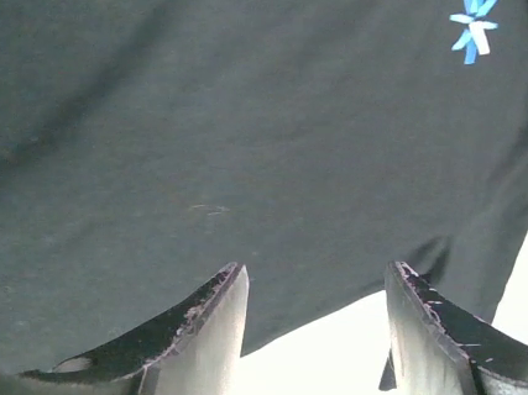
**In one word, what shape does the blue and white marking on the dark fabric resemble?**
Star

**How far is the shirt near column 230, row 101 from my fingertips?**
roughly 94 millimetres

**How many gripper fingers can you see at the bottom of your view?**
I can see two gripper fingers.

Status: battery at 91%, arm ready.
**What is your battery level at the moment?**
It's at 91%.

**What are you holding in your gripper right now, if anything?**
I'm not holding anything between my fingers.

